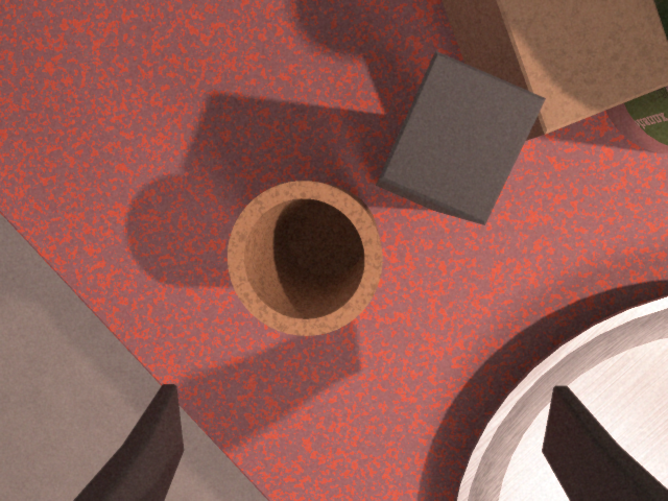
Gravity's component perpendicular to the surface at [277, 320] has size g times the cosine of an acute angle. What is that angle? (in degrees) 0
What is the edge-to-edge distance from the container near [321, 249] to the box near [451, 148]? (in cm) 0.8
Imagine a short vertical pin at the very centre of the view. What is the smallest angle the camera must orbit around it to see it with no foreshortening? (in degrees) 82
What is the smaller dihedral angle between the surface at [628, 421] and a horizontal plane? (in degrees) 0
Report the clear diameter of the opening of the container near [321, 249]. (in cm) 3.4
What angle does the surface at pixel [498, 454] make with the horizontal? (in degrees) 22
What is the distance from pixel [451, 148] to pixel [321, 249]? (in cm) 10.8
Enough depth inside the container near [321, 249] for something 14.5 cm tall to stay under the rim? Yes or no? No
